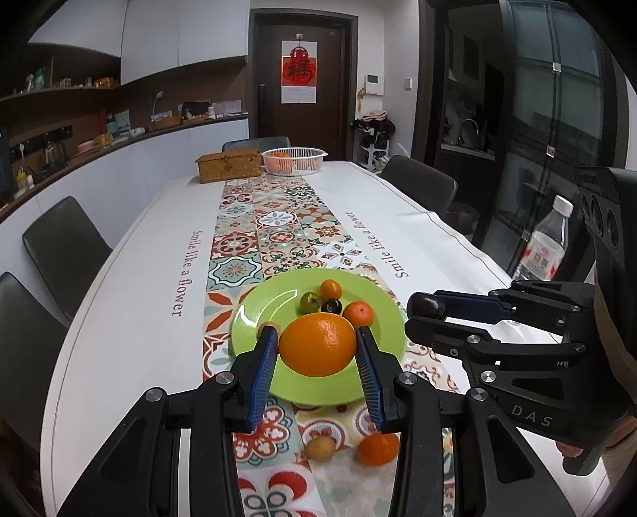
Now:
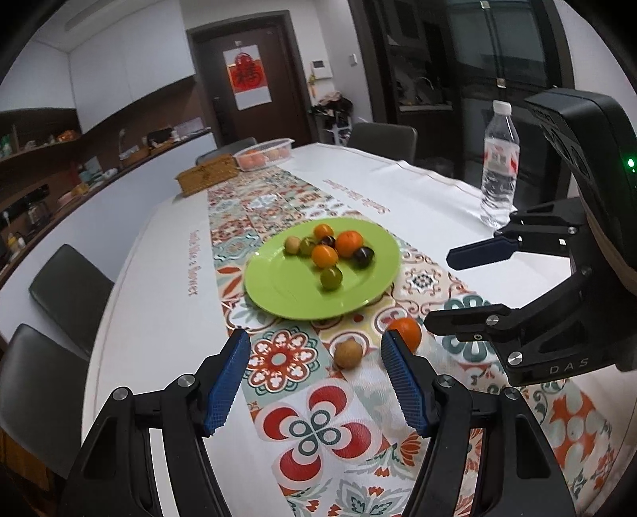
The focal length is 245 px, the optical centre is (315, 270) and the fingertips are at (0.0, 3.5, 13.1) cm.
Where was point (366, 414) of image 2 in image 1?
[320, 507]
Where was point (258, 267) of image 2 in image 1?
[251, 312]
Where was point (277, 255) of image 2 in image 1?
[273, 304]
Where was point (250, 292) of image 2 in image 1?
[234, 338]
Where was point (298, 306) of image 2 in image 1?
[282, 378]
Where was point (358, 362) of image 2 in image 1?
[328, 459]
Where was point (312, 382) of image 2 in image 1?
[277, 463]
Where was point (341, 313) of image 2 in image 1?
[324, 404]
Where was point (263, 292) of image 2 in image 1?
[248, 343]
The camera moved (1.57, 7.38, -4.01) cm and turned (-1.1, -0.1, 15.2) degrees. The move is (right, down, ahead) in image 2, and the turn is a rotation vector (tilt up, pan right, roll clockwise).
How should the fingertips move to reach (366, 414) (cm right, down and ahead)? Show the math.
In image 1: (320, 507)
Lens distortion: too large to triangulate
Depth ≈ 18.4 cm
Right of the camera ≈ 4.4 cm
Down from the camera ≈ 12.7 cm
Offset = (right, down, depth) − fingertips = (4.4, 12.7, 18.4) − (0.0, 3.5, 13.1) = (4.4, 9.2, 5.3) cm
Would closing now pinch that exact spot? no
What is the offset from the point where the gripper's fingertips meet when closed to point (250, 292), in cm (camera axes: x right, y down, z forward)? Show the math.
In image 1: (234, 338)
Lens distortion: too large to triangulate
Depth ≈ 31.0 cm
Right of the camera ≈ -8.5 cm
Down from the camera ≈ 2.8 cm
Offset = (right, down, depth) − fingertips = (-8.5, 2.8, 31.0) − (0.0, 3.5, 13.1) = (-8.5, -0.7, 17.9) cm
Would closing now pinch that exact spot? no
